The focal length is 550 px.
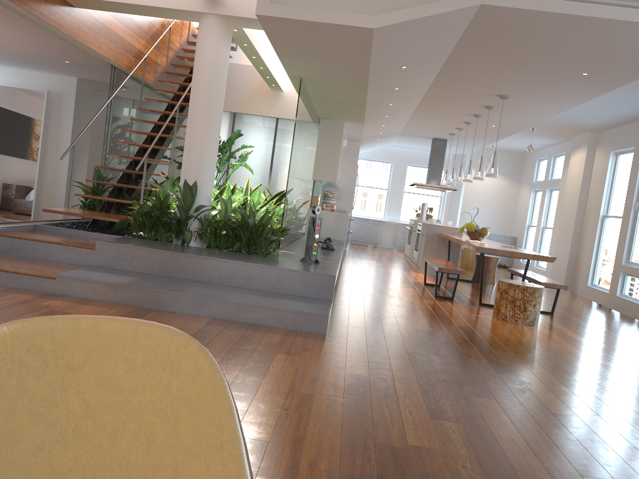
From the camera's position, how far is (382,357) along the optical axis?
3.70 metres

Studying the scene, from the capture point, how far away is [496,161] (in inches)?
266

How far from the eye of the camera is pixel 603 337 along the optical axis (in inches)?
218

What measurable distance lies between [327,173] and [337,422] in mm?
6692

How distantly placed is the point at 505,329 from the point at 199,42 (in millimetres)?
3997

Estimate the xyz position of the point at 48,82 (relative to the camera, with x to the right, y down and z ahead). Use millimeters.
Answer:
(-4223, -2450, 8638)

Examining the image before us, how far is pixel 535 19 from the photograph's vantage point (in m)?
4.10

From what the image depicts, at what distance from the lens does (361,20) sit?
13.2 ft

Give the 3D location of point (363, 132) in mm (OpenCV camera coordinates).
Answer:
(785, -1911, 9880)

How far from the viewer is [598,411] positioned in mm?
3177

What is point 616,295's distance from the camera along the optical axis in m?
7.82

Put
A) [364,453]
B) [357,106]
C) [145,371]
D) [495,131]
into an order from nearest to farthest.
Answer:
[145,371] → [364,453] → [357,106] → [495,131]

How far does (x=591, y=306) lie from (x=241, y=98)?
6.42 m

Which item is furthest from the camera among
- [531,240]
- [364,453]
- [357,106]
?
[531,240]

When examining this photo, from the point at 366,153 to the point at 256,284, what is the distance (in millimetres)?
9691

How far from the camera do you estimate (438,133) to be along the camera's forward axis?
34.6 ft

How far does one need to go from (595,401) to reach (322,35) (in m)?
3.24

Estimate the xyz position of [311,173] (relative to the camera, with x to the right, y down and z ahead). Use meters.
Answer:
(-0.12, -1.06, 8.82)

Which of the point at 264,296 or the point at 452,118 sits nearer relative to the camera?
the point at 264,296

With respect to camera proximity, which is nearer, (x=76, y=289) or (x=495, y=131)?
(x=76, y=289)

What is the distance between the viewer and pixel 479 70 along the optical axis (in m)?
5.70

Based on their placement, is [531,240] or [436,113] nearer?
[436,113]

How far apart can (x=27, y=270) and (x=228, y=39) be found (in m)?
2.76
